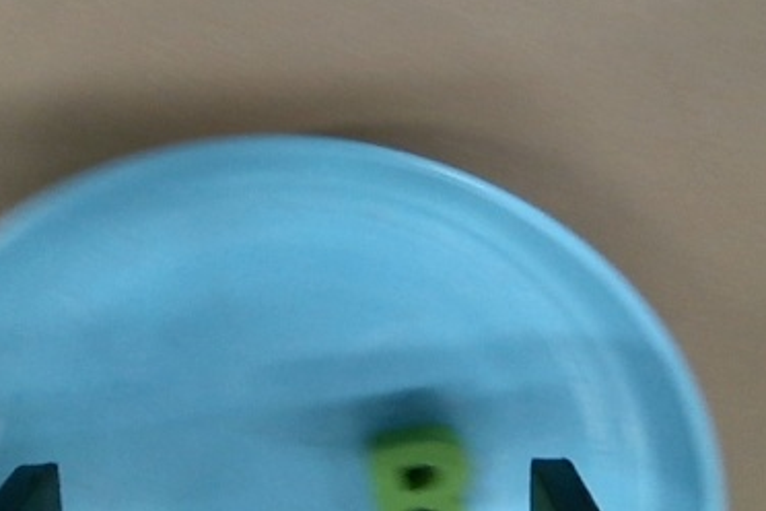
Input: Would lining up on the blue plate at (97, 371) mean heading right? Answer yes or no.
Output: no
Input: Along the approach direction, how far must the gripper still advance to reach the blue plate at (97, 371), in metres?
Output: 0.029
